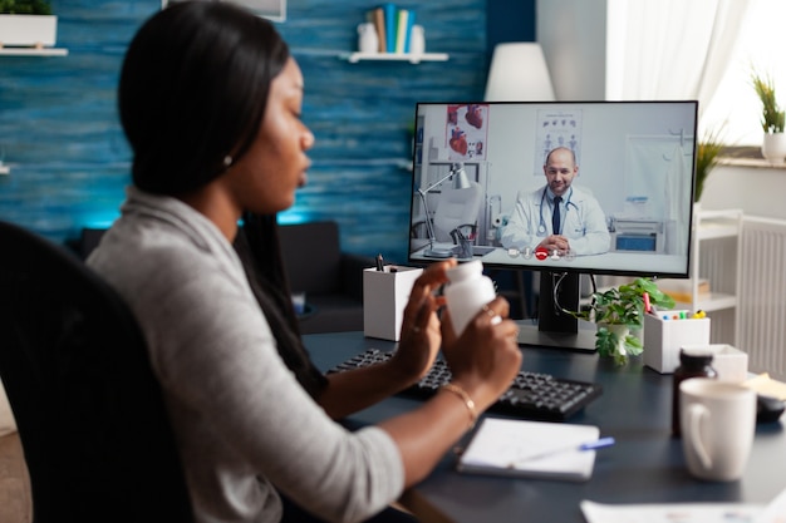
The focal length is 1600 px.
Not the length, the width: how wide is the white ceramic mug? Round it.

0.1 meters.

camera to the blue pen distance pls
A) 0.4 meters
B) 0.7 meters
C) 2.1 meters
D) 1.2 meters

C

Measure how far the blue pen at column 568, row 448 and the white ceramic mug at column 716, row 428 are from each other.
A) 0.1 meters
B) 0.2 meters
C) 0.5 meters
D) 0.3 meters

B

